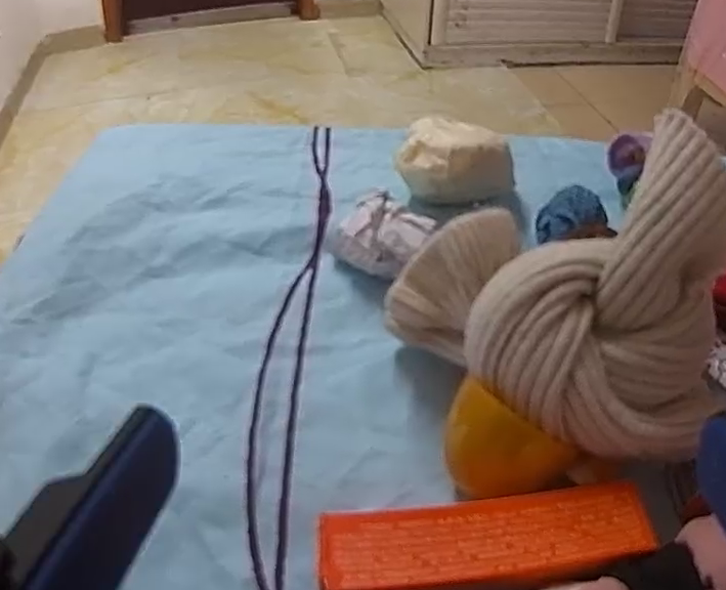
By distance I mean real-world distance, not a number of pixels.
Measured point to point, the spot at pixel (43,544) and the spot at pixel (531,304) are 0.13 metres apart.
Measured point to point, the spot at pixel (351,37) and the spot at pixel (412,88) are 0.51 metres apart.
Measured point to point, the spot at pixel (265,458) and the spot at pixel (9,165) are 1.86 metres apart.
Between the spot at pixel (531,304) and the spot at pixel (265,458), the lens is nearest to the spot at pixel (531,304).
As for the spot at pixel (9,165) and the spot at pixel (43,544), the farther away is the spot at pixel (9,165).
The camera sees the spot at pixel (412,88) at a depth of 2.01 metres.
The distance from the camera to the spot at pixel (351,37) comes out to 2.34 metres.
The depth of the spot at pixel (80,0) is 2.20 metres.
